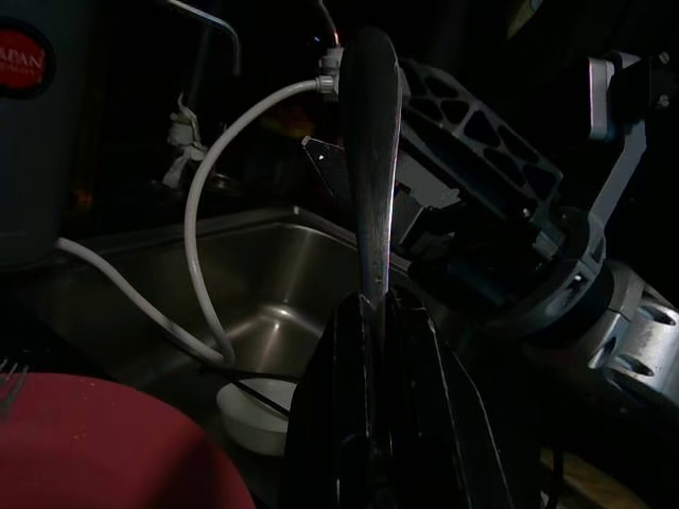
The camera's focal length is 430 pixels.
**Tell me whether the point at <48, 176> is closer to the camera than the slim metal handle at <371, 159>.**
Nope

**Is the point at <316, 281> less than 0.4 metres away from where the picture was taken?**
Nope

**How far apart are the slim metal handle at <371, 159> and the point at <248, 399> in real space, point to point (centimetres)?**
About 50.1 centimetres, straight-line.

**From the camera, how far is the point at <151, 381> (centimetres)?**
Depth: 52.8 centimetres.

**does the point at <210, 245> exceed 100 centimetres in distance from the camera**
Nope

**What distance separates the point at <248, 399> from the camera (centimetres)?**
54.2 centimetres or so.

